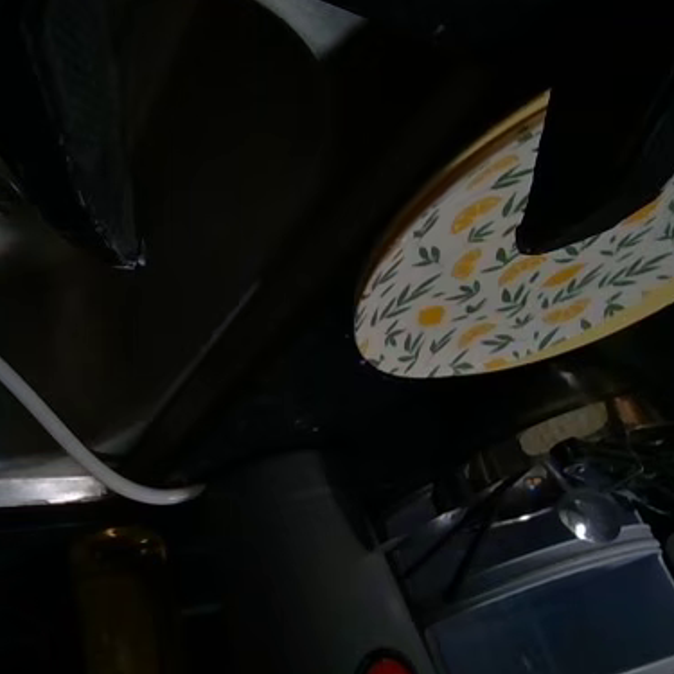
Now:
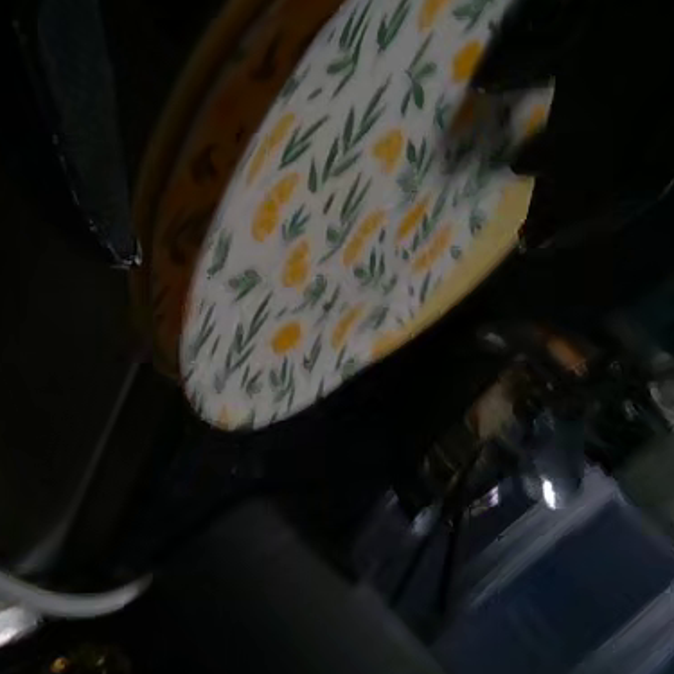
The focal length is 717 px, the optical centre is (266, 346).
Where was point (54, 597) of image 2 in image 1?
[119, 479]
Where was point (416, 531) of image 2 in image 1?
[439, 525]
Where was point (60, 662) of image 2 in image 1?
[112, 531]
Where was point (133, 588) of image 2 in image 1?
[185, 492]
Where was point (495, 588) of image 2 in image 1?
[506, 598]
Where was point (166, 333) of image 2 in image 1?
moved
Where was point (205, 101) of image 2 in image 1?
moved
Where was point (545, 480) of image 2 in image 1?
[581, 522]
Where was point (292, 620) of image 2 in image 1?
[305, 563]
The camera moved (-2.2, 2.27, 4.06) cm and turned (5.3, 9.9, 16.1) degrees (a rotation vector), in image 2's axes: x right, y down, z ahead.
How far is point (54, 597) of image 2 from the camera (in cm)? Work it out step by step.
Same point in image 1: (119, 479)
Lens distortion: small
Without the rotation = (119, 479) rotated by (-5.3, -9.9, -16.1) degrees = (37, 613)
Disparity in x = 37 - 54 = -17 px
Pixels from centre = 37 - 266 = -229 px
Depth = (focal length * move right - pixels from centre * move ahead) / disparity = (717 * (-2.2) - (-229) * 4.06) / (-17) = (-1577.4 - (-929.74)) / (-17) = -647.66 / (-17) = 38.1 cm
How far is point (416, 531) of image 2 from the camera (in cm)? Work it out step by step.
Same point in image 1: (439, 525)
Lens distortion: small
Without the rotation = (439, 525) rotated by (-5.3, -9.9, -16.1) degrees = (367, 552)
Disparity in x = 367 - 416 = -49 px
Pixels from centre = 367 - 266 = 101 px
Depth = (focal length * move right - pixels from centre * move ahead) / disparity = (717 * (-2.2) - 101 * 4.06) / (-49) = (-1577.4 - 410.06) / (-49) = -1987.46 / (-49) = 40.6 cm
